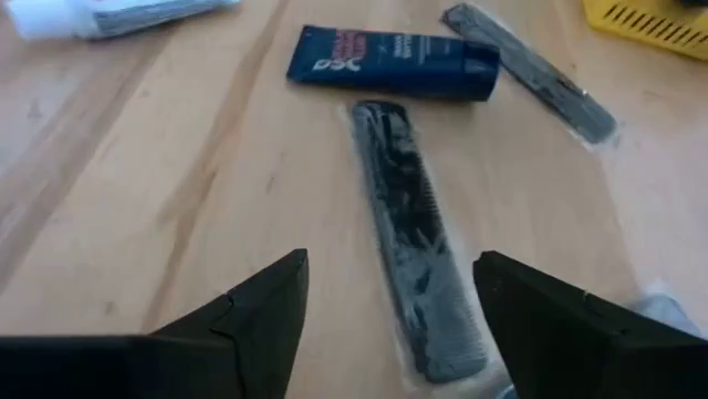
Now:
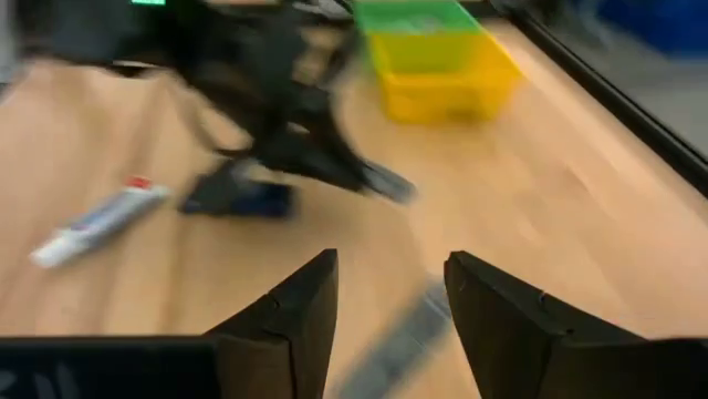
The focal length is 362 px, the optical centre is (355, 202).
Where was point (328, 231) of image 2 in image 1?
[477, 138]
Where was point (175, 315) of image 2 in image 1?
[210, 182]
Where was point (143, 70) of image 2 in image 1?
out of view
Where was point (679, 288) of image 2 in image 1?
out of view
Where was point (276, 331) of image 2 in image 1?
on the gripper
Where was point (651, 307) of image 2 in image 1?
out of view
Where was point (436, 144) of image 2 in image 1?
[645, 75]
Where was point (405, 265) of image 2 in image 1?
[594, 233]
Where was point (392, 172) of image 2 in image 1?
[581, 90]
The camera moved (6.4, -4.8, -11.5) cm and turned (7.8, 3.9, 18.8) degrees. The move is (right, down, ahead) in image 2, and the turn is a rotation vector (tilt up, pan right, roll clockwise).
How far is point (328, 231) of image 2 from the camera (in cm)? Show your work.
In image 1: (477, 138)
Lens distortion: small
With the camera's turn undone = (477, 138) rotated by (-7.8, -3.9, -18.8) degrees = (430, 157)
Shift in x = 430 − 328 = 102 px
Pixels from centre = 430 − 355 = 75 px
Depth = (focal length × move right − pixels from centre × move ahead) / shift = (362 × 6.4 − 75 × (-11.5)) / 102 = (2316.8 − (-862.5)) / 102 = 3179.3 / 102 = 31.2 cm
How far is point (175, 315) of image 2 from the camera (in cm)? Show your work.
In image 1: (210, 182)
Lens distortion: small
With the camera's turn undone = (210, 182) rotated by (-7.8, -3.9, -18.8) degrees = (189, 285)
Shift in y = 285 − 315 = -30 px
Pixels from centre = 285 − 202 = 83 px
Depth = (focal length × move down − pixels from centre × move ahead) / shift = (362 × (-4.8) − 83 × (-11.5)) / (-30) = (-1737.6 − (-954.5)) / (-30) = -783.1 / (-30) = 26.1 cm
